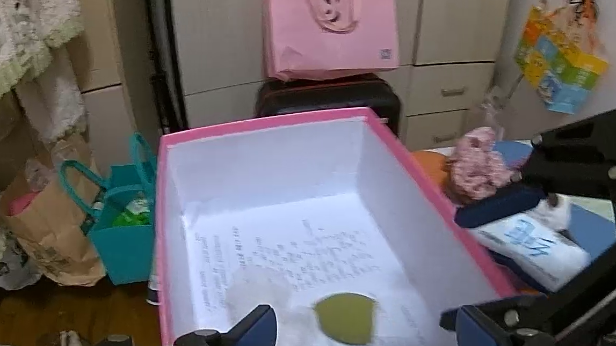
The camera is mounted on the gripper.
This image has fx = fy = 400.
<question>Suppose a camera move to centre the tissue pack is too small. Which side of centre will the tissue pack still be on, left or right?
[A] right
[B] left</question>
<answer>[A]</answer>
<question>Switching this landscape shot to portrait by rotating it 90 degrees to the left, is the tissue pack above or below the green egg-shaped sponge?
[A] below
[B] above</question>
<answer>[B]</answer>
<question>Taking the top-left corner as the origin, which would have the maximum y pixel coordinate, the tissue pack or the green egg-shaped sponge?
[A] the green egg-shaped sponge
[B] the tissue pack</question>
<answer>[A]</answer>
